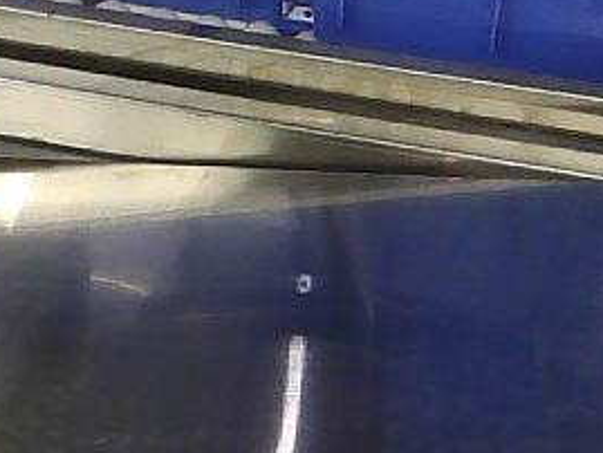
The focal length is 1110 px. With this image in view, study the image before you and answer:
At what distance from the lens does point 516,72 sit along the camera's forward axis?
0.700m

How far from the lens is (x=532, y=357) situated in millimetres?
504

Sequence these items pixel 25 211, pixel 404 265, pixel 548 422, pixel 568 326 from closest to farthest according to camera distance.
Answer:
pixel 548 422
pixel 568 326
pixel 404 265
pixel 25 211

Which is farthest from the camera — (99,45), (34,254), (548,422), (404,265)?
(99,45)

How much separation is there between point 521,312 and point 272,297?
0.414 ft

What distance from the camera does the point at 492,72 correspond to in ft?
2.284

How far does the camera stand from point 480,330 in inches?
20.73

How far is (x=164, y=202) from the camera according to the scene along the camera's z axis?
0.662 m

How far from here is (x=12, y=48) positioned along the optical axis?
752 mm

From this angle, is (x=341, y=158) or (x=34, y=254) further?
(x=341, y=158)

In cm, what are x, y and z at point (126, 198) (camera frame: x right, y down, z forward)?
(-10.2, -1.6, 67.1)

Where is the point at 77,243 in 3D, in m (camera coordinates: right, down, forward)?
(-0.123, 0.010, 0.630)

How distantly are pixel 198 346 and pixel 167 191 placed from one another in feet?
0.530

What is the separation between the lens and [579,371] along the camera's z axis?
0.492 meters

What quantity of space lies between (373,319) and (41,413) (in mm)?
159

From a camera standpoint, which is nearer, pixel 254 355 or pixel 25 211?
pixel 254 355

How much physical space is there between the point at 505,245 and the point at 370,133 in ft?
0.433

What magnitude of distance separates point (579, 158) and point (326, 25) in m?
0.192

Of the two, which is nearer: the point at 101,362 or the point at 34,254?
the point at 101,362

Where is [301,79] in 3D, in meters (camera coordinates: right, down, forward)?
(0.000, -0.092, 0.705)

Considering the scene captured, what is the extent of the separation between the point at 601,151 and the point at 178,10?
0.319m

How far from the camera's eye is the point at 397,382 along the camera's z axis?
49.7 cm

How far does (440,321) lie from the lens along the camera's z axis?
0.535m
